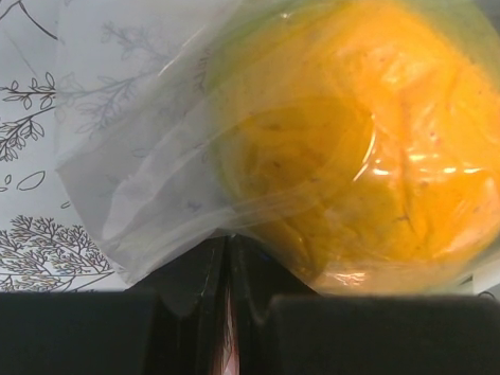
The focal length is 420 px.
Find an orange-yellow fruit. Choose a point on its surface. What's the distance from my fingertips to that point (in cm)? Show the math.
Where the fingertips would meet: pixel (227, 220), depth ≈ 14.9 cm
Orange-yellow fruit: pixel (372, 149), depth ≈ 8.6 cm
Ahead = object depth - fingertip depth = 8.6 - 14.9 = -6.3 cm
Right of the fingertips ≈ 3.1 cm
Down from the fingertips ≈ -2.2 cm
Distance = sqrt(ahead^2 + right^2 + down^2) = sqrt((-6.3)^2 + 3.1^2 + (-2.2)^2) = 7.4 cm
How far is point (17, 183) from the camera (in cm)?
12.8
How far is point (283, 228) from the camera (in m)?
0.099
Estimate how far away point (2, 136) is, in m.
0.116
